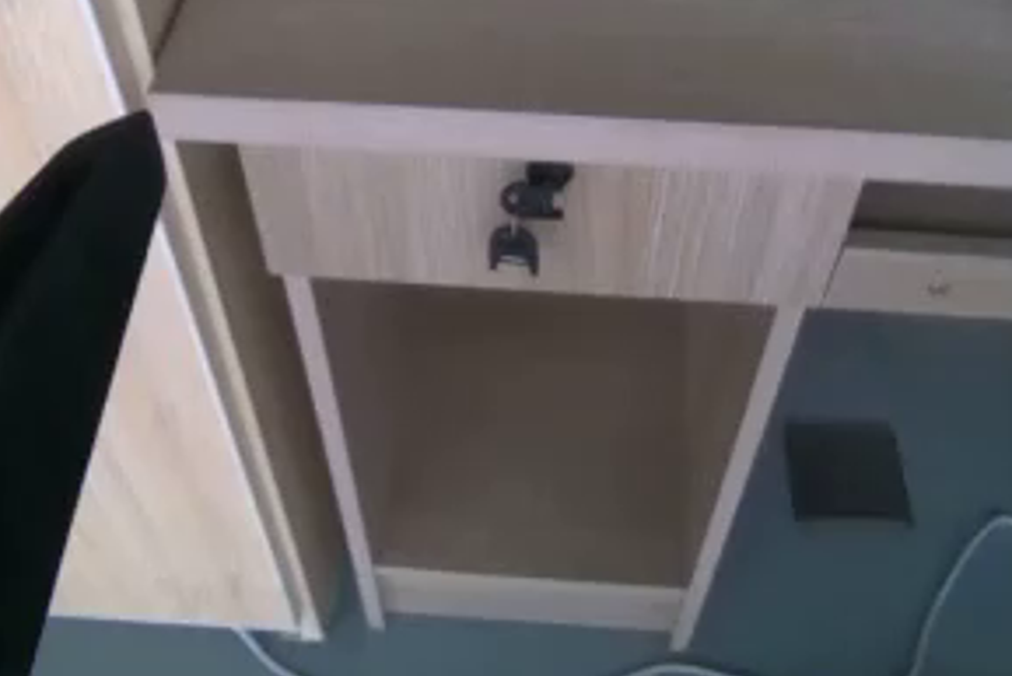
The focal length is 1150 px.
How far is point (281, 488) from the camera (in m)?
0.797
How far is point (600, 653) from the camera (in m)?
1.024
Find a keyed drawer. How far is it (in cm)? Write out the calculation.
Location: (369, 218)
Endpoints: (257, 210), (837, 242)
Apparent size = √((837 - 257)² + (242 - 210)²) = 581 px
Real size ≈ 28.7 cm
Depth = focal length × real size / apparent size = 1150 × 28.7 / 581 = 56.8 cm
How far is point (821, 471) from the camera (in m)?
1.118
